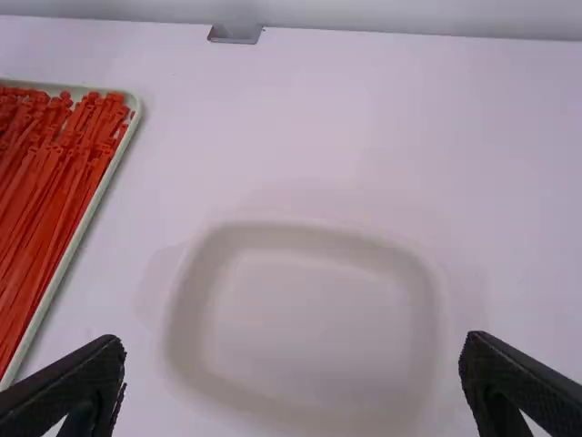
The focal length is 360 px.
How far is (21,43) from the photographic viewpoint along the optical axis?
1.534 feet

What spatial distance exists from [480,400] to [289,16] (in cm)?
45.3

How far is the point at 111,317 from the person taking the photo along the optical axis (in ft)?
0.963

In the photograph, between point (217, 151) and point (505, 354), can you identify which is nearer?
point (505, 354)

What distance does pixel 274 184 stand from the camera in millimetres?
330

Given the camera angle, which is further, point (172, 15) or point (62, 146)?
point (172, 15)

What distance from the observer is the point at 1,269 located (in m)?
0.313

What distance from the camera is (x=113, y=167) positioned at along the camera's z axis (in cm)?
34.9

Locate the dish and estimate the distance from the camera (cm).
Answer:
(300, 314), 27.4 cm

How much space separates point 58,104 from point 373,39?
1.181ft

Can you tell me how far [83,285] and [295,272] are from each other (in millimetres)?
186

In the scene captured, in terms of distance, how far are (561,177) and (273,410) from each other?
297 mm

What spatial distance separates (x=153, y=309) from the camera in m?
0.292

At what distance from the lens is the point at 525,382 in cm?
6.9

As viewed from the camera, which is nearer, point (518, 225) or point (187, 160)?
point (518, 225)

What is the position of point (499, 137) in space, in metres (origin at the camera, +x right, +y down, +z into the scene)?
(0.189, -0.078, 0.323)

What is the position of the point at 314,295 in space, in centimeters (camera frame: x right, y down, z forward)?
(1.7, 5.7, 27.9)

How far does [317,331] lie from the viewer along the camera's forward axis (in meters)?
0.267
